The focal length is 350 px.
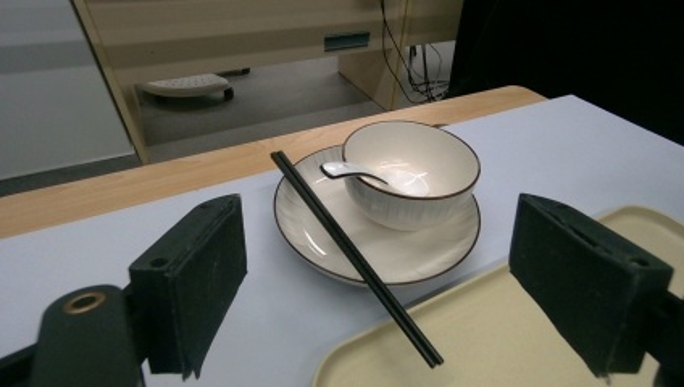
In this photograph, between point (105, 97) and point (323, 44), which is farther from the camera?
point (323, 44)

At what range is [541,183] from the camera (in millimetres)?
394

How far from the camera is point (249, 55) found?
51.53 inches

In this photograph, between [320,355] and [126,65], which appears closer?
[320,355]

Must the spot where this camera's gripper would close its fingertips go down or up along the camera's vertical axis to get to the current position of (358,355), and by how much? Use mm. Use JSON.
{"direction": "down", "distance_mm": 101}

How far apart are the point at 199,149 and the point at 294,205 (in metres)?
1.255

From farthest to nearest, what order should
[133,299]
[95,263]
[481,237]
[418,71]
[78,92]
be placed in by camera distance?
[418,71], [78,92], [481,237], [95,263], [133,299]

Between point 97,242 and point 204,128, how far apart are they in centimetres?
136.5

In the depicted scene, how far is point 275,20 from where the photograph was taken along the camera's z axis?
1.271 m

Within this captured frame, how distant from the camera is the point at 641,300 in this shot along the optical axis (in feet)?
0.205

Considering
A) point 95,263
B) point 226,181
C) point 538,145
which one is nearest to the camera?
point 95,263

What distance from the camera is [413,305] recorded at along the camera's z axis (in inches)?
10.57

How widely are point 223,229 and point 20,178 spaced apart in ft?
5.016

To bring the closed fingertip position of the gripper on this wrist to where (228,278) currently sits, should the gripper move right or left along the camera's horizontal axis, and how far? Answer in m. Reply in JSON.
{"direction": "left", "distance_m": 0.038}

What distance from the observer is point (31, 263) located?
281 millimetres

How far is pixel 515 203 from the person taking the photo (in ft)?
1.195

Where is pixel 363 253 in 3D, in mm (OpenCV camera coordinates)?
(18, 51, 295)

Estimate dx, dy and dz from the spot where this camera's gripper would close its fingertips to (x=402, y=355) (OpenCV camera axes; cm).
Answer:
(3.1, 10.2, 12.2)

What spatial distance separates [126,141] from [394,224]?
4.262ft

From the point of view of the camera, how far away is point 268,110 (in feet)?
5.580

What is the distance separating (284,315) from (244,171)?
0.693 feet

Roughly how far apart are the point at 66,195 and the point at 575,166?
22.91 inches

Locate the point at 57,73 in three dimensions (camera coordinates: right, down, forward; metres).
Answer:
(-0.855, -0.361, 1.041)

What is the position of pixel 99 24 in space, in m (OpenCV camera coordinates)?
(-0.736, -0.511, 1.050)

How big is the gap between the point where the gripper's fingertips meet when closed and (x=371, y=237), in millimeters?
199

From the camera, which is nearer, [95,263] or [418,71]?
[95,263]

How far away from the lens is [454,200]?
0.862 feet
